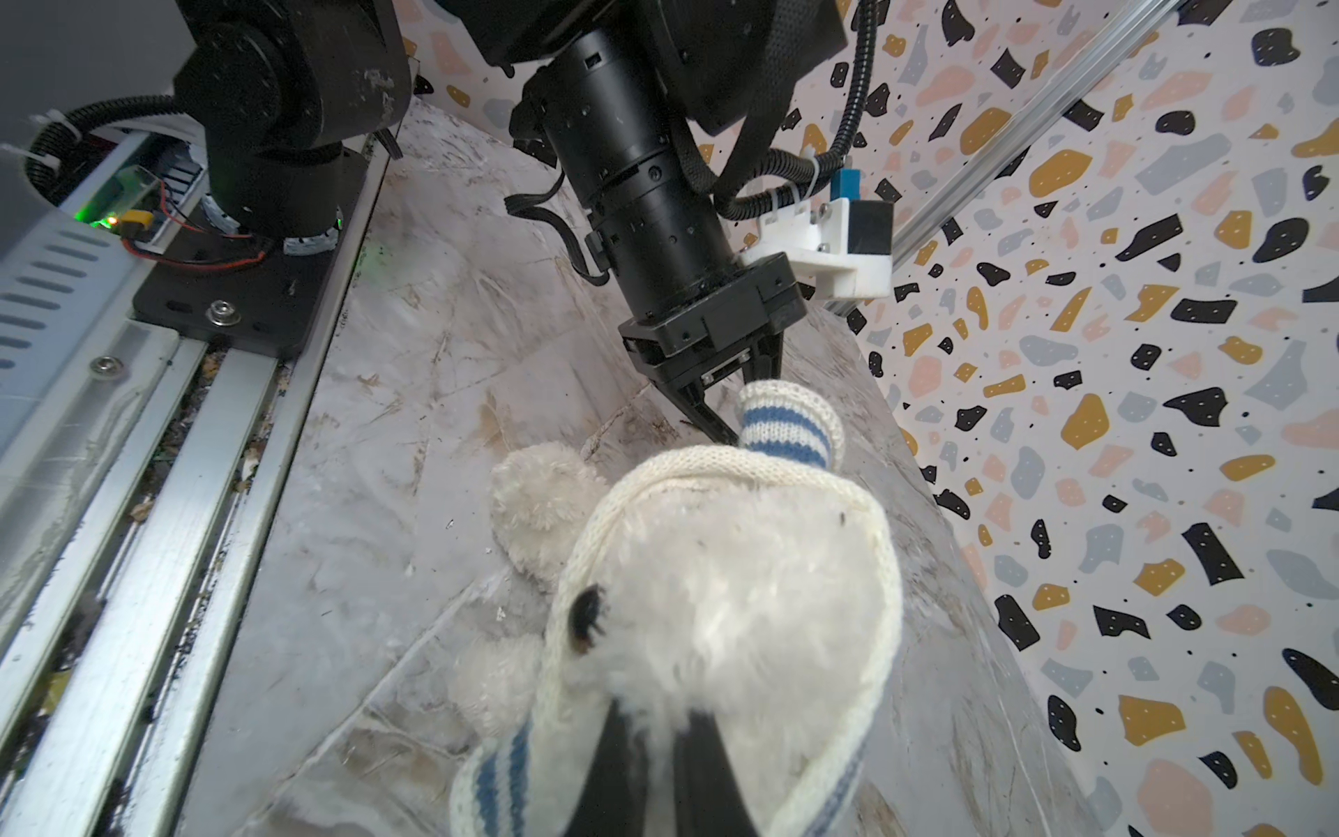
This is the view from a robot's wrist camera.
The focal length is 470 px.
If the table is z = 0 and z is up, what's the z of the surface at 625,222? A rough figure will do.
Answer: 175 mm
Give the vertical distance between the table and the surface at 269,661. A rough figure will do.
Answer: 0 mm
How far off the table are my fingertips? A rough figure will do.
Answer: 182 mm
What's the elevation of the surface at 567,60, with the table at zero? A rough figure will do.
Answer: 204 mm
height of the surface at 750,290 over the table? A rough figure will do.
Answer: 193 mm
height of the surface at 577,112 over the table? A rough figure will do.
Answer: 193 mm
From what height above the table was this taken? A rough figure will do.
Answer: 270 mm
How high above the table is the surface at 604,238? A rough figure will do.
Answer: 162 mm
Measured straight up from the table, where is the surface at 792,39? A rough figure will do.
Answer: 259 mm
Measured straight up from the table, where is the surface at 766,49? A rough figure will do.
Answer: 252 mm
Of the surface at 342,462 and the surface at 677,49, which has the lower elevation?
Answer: the surface at 342,462
